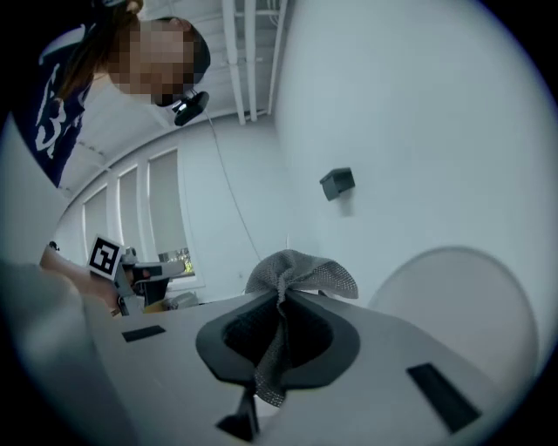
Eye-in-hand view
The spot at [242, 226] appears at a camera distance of 180.7 centimeters.
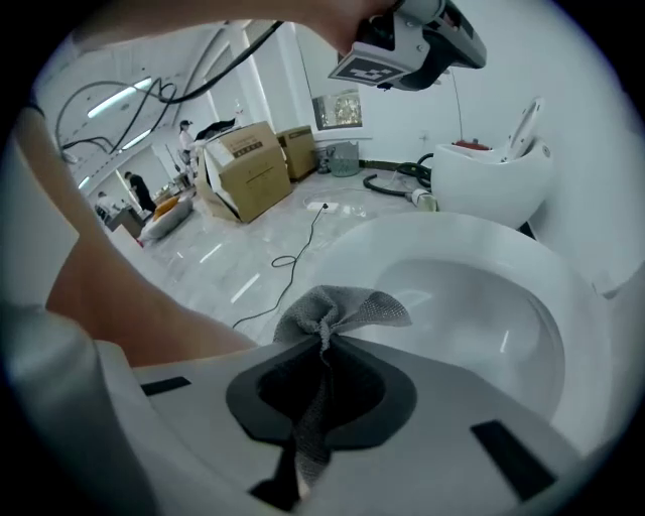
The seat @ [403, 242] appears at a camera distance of 19.1 centimeters.
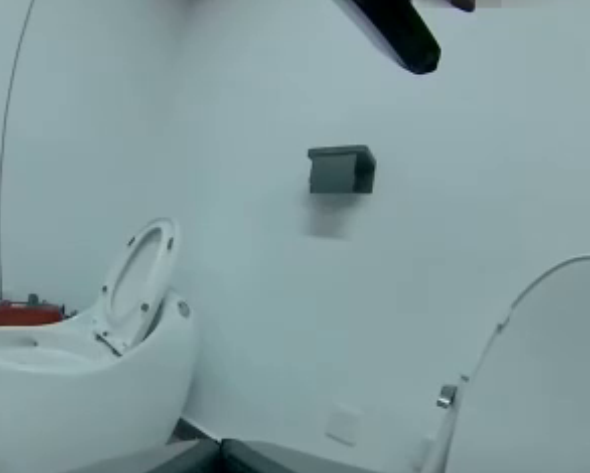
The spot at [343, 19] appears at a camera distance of 121.3 centimeters.
